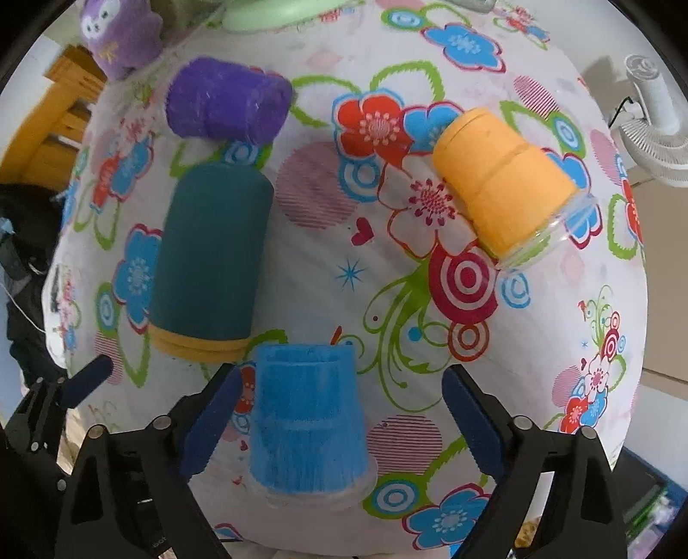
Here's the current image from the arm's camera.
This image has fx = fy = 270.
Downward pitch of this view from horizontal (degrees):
84
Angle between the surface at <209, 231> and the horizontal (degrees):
23
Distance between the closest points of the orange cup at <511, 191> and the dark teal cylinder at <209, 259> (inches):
3.7
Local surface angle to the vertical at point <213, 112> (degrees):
38
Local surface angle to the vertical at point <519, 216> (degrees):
37
